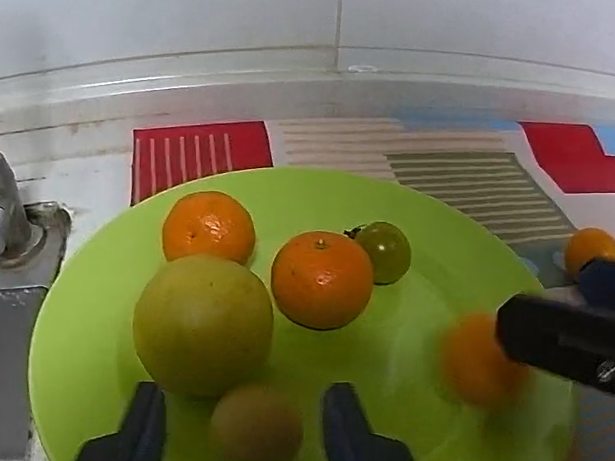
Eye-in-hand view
> In an unmirrored copy of the camera image, which side of the green lime-like fruit at pixel 384,241 would the yellowish-green fruit at pixel 201,323 appear on: left or right?
Options: left | right
left
> Shifting my gaze from the green lime-like fruit at pixel 384,241 to the yellowish-green fruit at pixel 201,323 in this shot, do my eyes move left or right?
Options: right | left
left
